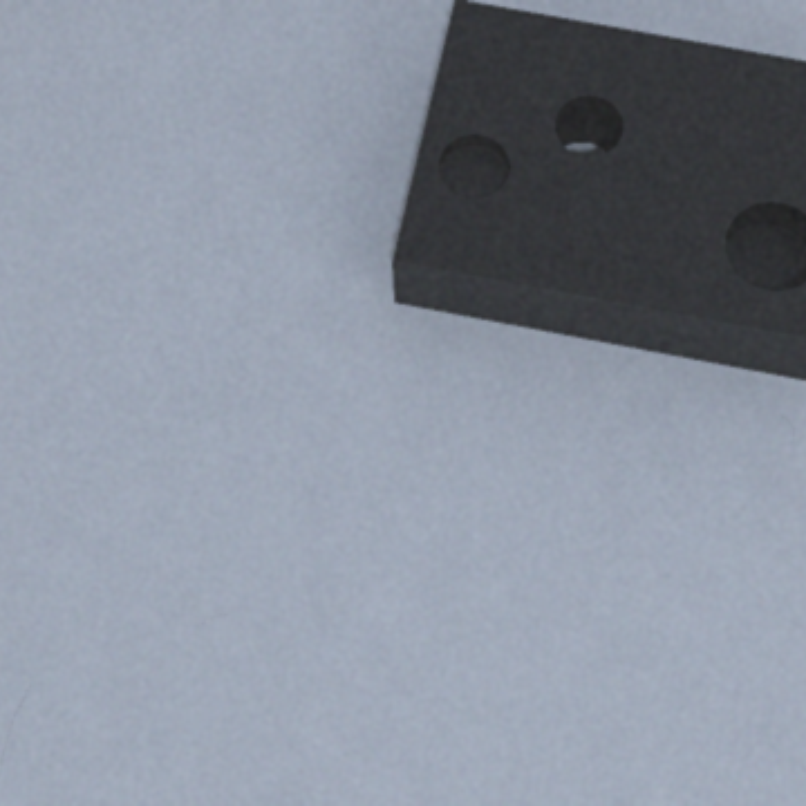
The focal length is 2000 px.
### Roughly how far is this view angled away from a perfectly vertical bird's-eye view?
around 21°

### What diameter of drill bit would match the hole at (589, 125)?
around 1.7 centimeters

